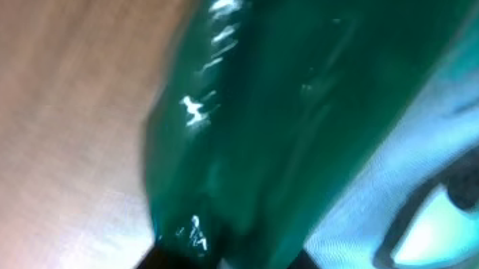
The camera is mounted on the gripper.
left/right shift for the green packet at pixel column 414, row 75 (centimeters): right by 7.4
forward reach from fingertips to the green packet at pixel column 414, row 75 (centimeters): 9.0
